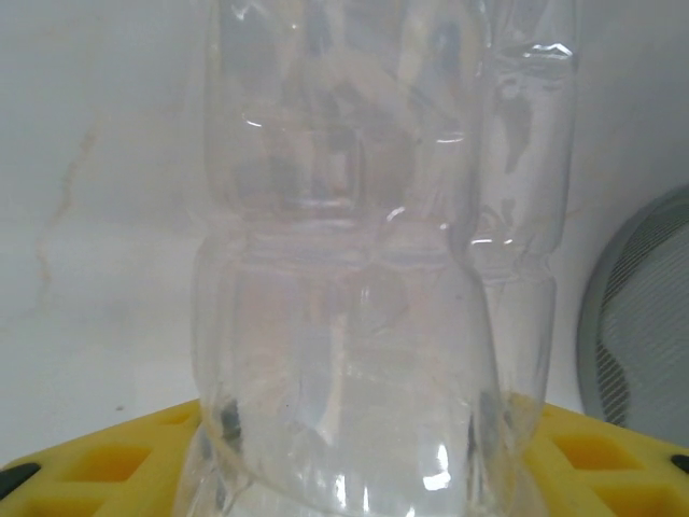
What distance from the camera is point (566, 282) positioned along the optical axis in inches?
9.00

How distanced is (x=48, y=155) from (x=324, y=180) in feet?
0.483

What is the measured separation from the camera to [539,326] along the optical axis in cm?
22.7

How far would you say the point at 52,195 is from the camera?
0.722 ft

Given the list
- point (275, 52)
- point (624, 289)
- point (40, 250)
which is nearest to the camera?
point (624, 289)

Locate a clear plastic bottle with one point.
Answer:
(345, 269)

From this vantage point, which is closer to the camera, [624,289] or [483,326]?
[624,289]

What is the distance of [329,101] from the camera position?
245mm

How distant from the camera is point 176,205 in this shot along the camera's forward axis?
223 mm

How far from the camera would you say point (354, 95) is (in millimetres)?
245

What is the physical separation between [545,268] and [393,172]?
0.326 ft

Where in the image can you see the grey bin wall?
(646, 333)

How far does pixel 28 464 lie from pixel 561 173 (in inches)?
10.04

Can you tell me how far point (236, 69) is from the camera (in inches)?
9.38

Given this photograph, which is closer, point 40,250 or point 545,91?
point 40,250

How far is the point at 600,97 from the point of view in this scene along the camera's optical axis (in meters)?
0.244

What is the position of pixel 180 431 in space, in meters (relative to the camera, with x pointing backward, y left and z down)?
(-0.073, 0.029, 0.030)

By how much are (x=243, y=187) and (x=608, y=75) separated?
221 millimetres

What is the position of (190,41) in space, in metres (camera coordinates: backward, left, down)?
(-0.235, 0.087, -0.121)
